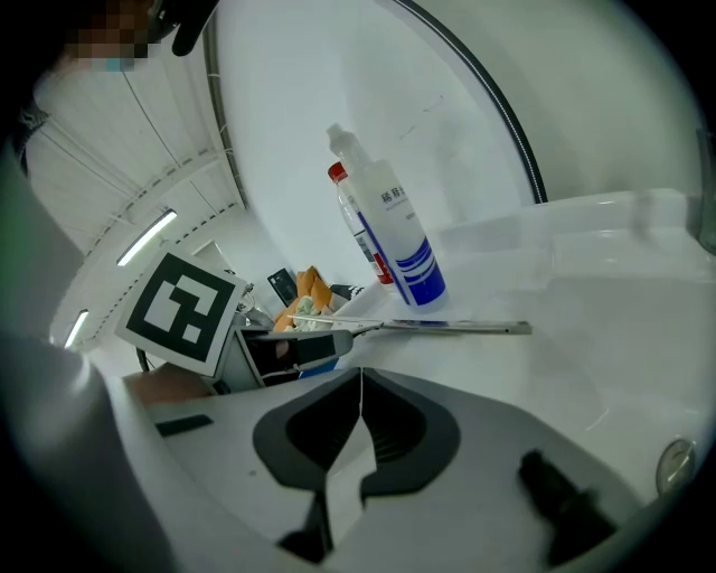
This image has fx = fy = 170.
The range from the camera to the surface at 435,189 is 0.28 meters.
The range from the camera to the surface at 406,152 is 0.27 meters.
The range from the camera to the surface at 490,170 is 0.18 meters.
